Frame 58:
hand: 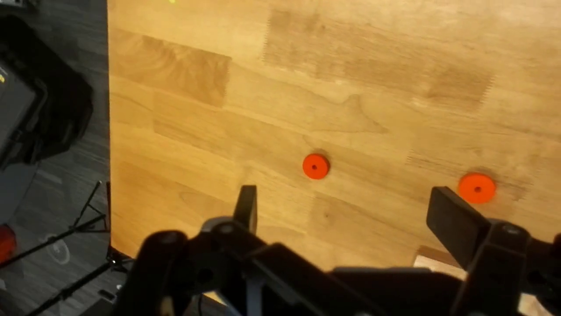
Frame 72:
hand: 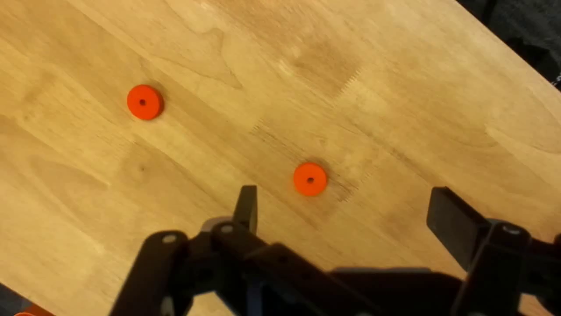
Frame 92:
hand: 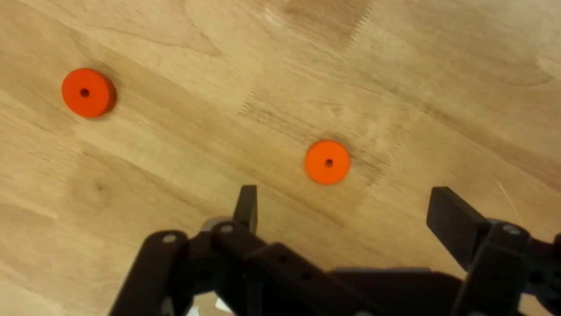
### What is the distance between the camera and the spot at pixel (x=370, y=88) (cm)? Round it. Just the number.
26

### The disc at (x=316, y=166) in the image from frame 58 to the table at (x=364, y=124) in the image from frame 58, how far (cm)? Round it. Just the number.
9

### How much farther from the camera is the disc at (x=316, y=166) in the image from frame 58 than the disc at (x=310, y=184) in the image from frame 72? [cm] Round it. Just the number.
9

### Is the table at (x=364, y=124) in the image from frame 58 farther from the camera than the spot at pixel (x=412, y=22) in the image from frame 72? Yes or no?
yes

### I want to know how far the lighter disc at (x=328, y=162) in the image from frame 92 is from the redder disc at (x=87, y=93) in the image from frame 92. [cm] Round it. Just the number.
20

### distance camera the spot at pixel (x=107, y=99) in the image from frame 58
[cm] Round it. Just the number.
157

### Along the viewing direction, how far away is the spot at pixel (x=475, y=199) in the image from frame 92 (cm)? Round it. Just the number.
29

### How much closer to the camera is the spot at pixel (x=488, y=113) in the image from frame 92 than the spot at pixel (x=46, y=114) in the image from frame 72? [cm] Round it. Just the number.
9

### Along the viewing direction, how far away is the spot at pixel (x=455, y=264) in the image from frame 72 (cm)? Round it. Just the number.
38

